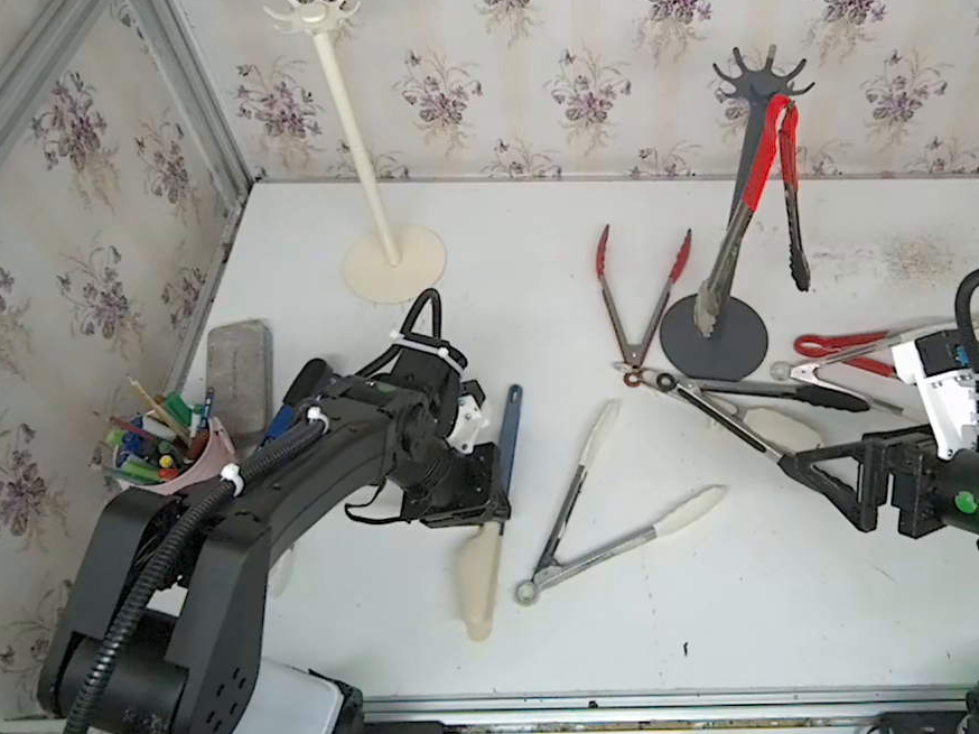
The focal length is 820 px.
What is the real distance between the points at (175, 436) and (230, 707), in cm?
48.4
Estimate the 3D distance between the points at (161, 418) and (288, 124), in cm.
49.9
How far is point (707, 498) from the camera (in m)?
0.891
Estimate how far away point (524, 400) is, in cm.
99.3
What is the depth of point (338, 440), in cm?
58.4
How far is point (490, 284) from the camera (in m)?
1.107
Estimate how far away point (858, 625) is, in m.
0.833
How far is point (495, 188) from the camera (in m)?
1.257
